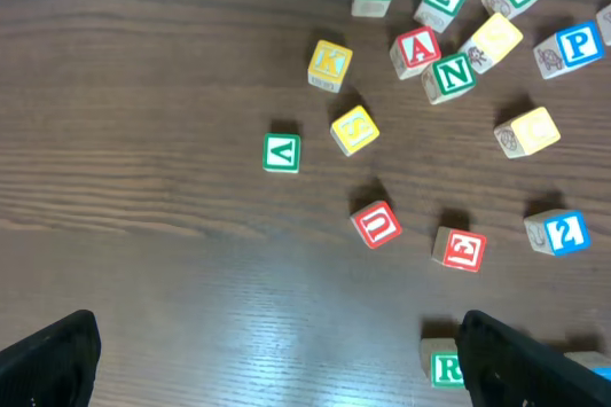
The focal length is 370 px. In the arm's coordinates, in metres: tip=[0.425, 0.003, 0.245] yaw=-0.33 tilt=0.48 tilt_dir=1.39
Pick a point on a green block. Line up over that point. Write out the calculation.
Green block: pixel (280, 143)
Where the gripper would land: (295, 242)
Error right in the picture ~ -0.013 m
Error up in the picture ~ 0.087 m
Picture right, in the arm's axes = (cos(yaw), sin(yaw)) = (cos(-0.33), sin(-0.33)) = (0.946, -0.324)
Picture up, in the arm's axes = (-sin(yaw), cos(yaw)) = (0.324, 0.946)
Move = error right * picture right + error up * picture up = -0.013 * (0.946, -0.324) + 0.087 * (0.324, 0.946) = (0.016, 0.087) m
Goal = tip + move = (0.425, 0.003) + (0.016, 0.087) = (0.441, 0.090) m
Length of the move = sqrt(0.016**2 + 0.087**2) = 0.088 m
Lined up to begin with (within 0.02 m)? 0.088 >= 0.02, so no
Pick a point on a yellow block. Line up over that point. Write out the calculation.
Yellow block: pixel (496, 38)
Where the gripper would land: (295, 242)
Error right in the picture ~ 0.163 m
Error up in the picture ~ 0.171 m
Picture right, in the arm's axes = (cos(yaw), sin(yaw)) = (cos(-0.33), sin(-0.33)) = (0.946, -0.324)
Picture up, in the arm's axes = (-sin(yaw), cos(yaw)) = (0.324, 0.946)
Move = error right * picture right + error up * picture up = 0.163 * (0.946, -0.324) + 0.171 * (0.324, 0.946) = (0.210, 0.109) m
Goal = tip + move = (0.425, 0.003) + (0.210, 0.109) = (0.635, 0.112) m
Length of the move = sqrt(0.210**2 + 0.109**2) = 0.237 m
Lined up to begin with (within 0.02 m)? 0.237 >= 0.02, so no
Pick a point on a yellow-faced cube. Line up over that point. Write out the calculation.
Yellow-faced cube: pixel (326, 70)
Where the gripper would land: (295, 242)
Error right in the picture ~ 0.025 m
Error up in the picture ~ 0.148 m
Picture right, in the arm's axes = (cos(yaw), sin(yaw)) = (cos(-0.33), sin(-0.33)) = (0.946, -0.324)
Picture up, in the arm's axes = (-sin(yaw), cos(yaw)) = (0.324, 0.946)
Move = error right * picture right + error up * picture up = 0.025 * (0.946, -0.324) + 0.148 * (0.324, 0.946) = (0.072, 0.132) m
Goal = tip + move = (0.425, 0.003) + (0.072, 0.132) = (0.497, 0.135) m
Length of the move = sqrt(0.072**2 + 0.132**2) = 0.150 m
Lined up to begin with (within 0.02 m)? 0.150 >= 0.02, so no
